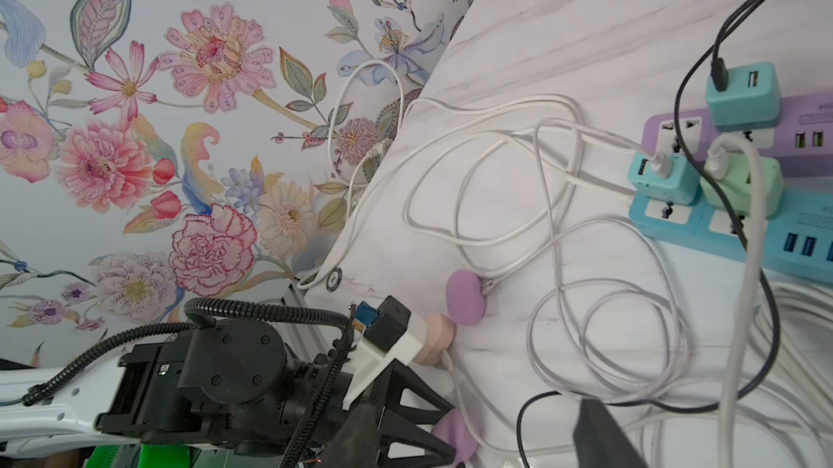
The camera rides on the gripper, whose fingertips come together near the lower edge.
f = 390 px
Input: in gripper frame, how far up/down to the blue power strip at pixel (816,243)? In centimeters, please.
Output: 4.3 cm down.
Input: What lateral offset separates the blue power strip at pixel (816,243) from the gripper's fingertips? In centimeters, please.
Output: 22.4 cm right.
